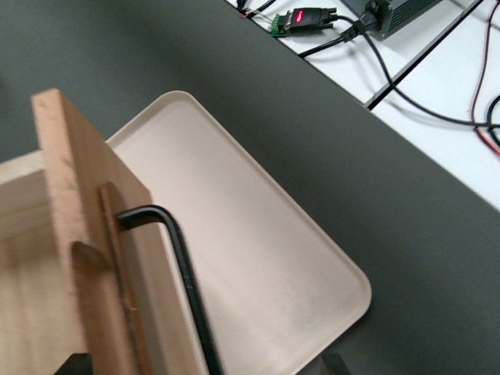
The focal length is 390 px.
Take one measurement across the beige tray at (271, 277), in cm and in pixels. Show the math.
True size: about 38.8 cm
Edges: (119, 131), (313, 358)
Size in pixels = sqrt((313 - 119)^2 + (358 - 131)^2) = 299 px
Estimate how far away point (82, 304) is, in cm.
16.4
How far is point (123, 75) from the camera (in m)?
0.56
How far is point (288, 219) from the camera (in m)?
0.47
